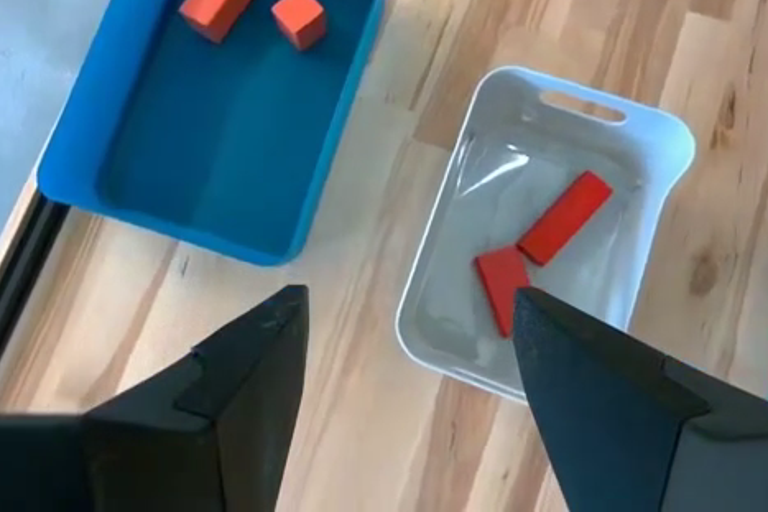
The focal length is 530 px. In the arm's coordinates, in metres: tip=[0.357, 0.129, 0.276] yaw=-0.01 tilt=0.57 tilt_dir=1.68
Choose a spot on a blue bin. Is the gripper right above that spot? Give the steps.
Blue bin: at (212, 101)
Where the gripper would land: (418, 331)
Gap right in the image ~ -0.161 m
Gap up in the image ~ 0.181 m
Image right, in the arm's axes = (cos(yaw), sin(yaw)) = (cos(-0.01), sin(-0.01)) = (1.000, -0.010)
Image up, in the arm's axes = (-sin(yaw), cos(yaw)) = (0.010, 1.000)
Move = gap right * image right + gap up * image up = -0.161 * (1.000, -0.010) + 0.181 * (0.010, 1.000) = (-0.159, 0.183) m
New position = tip + move = (0.357, 0.129) + (-0.159, 0.183) = (0.198, 0.312) m
Length of the move = sqrt((-0.159)**2 + 0.183**2) = 0.242 m
Lined up (within 0.02 m)? 0.242 >= 0.02, so no
